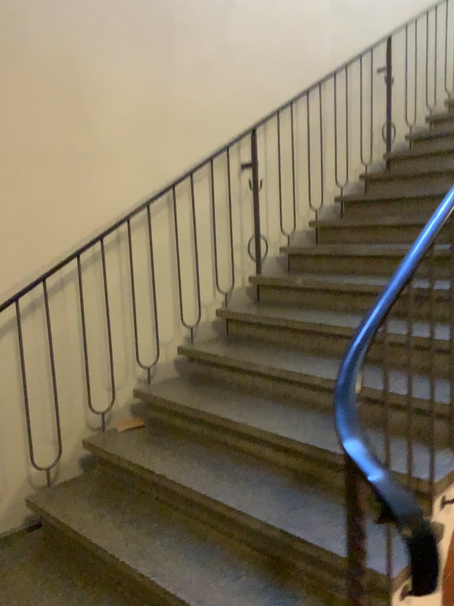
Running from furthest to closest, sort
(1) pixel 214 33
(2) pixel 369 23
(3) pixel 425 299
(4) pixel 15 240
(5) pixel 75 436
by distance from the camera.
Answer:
(2) pixel 369 23, (1) pixel 214 33, (5) pixel 75 436, (4) pixel 15 240, (3) pixel 425 299

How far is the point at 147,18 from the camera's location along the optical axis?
2942 millimetres

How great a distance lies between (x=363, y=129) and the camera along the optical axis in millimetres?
4384

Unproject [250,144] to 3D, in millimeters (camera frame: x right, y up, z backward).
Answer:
(154, 1032, -3558)

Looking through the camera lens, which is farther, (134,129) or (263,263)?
(263,263)

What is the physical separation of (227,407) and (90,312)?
0.90 metres

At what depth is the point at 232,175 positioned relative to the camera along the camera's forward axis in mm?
3479

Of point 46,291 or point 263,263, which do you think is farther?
point 263,263

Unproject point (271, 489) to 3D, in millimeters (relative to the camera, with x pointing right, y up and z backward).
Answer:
(162, -688, -2012)

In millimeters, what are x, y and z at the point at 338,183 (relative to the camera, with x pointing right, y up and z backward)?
(866, 931, -4242)

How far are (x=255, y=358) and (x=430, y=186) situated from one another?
5.97 ft

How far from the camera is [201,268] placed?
338 cm

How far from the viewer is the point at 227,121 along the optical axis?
342 cm

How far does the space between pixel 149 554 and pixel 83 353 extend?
3.94 feet

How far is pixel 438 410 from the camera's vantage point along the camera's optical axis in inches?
80.1

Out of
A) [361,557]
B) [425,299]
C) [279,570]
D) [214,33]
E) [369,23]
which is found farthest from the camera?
[369,23]

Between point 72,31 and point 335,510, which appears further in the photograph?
point 72,31

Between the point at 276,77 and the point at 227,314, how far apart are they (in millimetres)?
1672

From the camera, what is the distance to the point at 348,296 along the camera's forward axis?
2.84m

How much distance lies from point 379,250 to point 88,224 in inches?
62.8

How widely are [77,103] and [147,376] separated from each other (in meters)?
1.49

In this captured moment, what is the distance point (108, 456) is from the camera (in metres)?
2.55

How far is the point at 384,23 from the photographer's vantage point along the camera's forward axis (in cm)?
442
